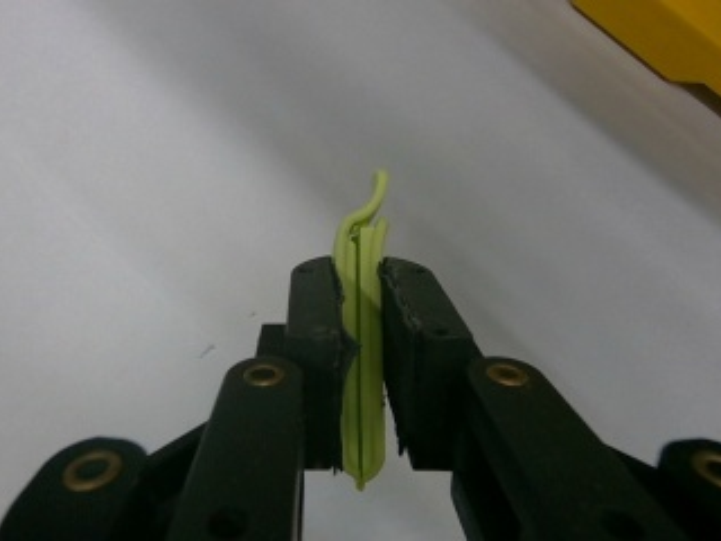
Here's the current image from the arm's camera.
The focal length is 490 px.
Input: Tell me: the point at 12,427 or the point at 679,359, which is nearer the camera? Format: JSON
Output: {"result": "point at 12,427"}
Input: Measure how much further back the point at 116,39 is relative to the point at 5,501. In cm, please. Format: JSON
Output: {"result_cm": 3.5}
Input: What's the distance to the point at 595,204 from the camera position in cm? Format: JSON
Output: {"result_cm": 18.7}
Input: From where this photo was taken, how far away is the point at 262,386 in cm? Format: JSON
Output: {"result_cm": 6.5}
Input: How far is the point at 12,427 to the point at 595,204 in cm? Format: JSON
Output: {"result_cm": 21.6}
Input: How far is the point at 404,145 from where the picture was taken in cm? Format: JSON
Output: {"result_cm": 18.4}
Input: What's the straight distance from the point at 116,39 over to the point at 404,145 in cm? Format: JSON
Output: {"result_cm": 11.8}
